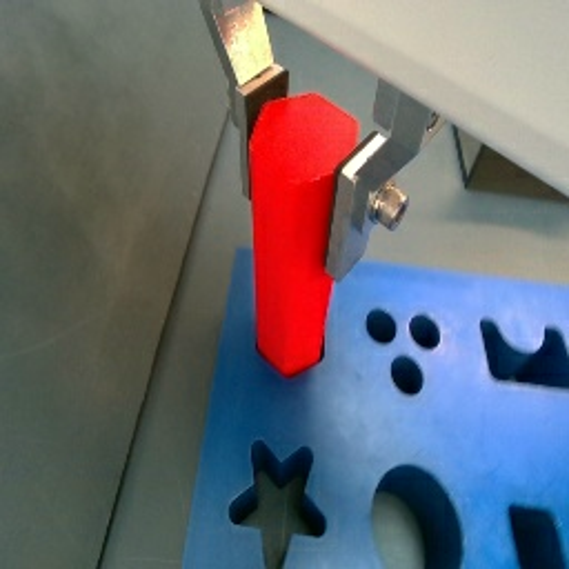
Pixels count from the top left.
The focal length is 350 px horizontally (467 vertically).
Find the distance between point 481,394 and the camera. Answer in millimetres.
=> ~190 mm
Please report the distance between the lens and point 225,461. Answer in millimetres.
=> ~174 mm
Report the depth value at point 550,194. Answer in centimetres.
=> ~31.9 cm
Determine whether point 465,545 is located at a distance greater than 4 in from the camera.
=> Yep
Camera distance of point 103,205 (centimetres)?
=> ~23.5 cm
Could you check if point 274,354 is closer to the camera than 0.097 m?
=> Nope
